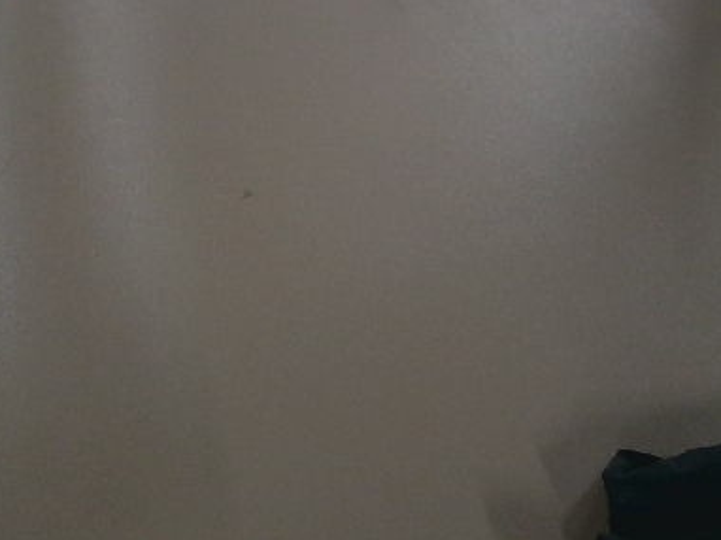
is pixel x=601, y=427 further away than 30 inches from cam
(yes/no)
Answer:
no
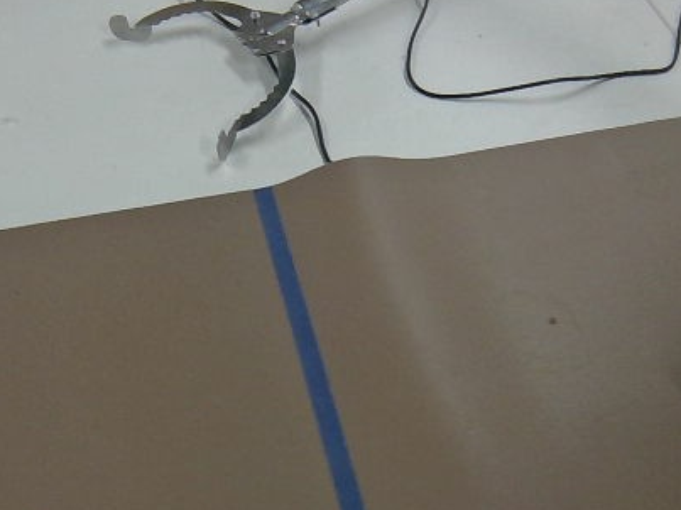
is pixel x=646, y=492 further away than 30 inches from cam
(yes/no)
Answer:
no
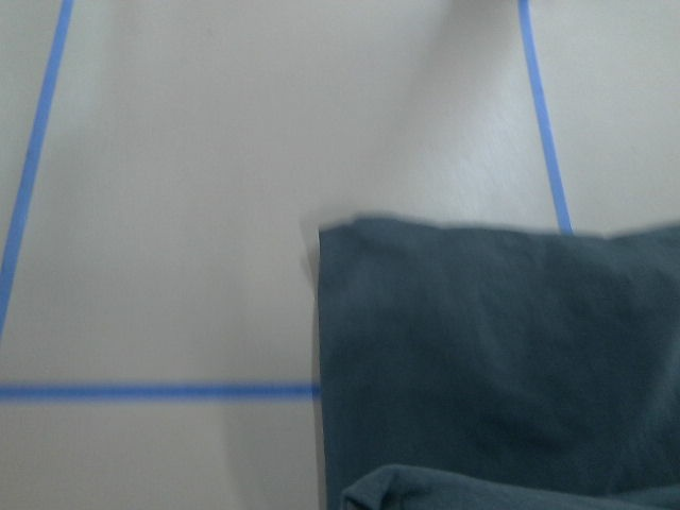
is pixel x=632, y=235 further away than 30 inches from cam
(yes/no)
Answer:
no
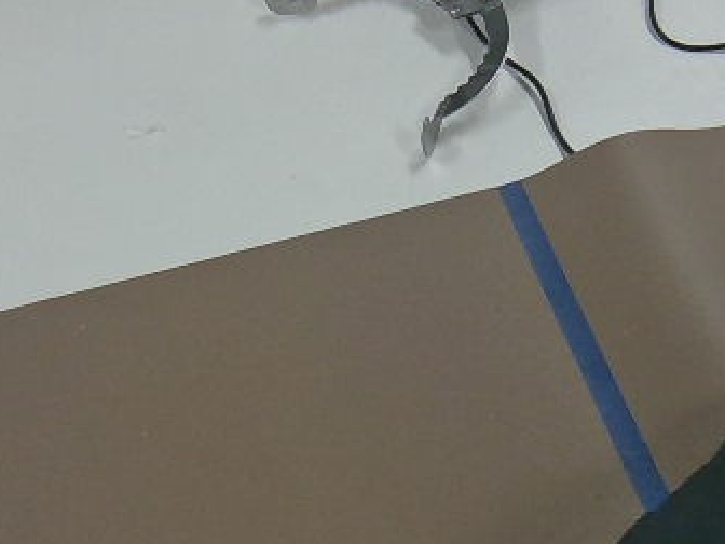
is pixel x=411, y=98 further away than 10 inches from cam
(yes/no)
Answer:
yes
